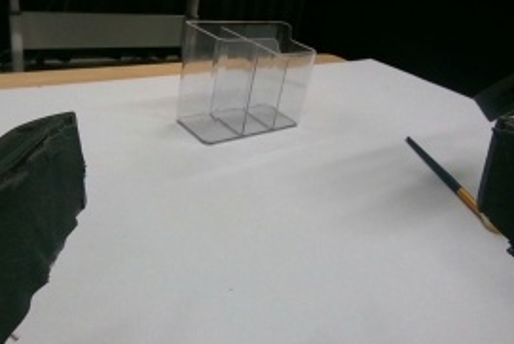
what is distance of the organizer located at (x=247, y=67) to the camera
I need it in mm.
The camera sees the organizer located at (x=247, y=67) at a depth of 376 millimeters.
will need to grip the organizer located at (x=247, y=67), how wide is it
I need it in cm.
The true width of the organizer located at (x=247, y=67) is 13.3 centimeters.
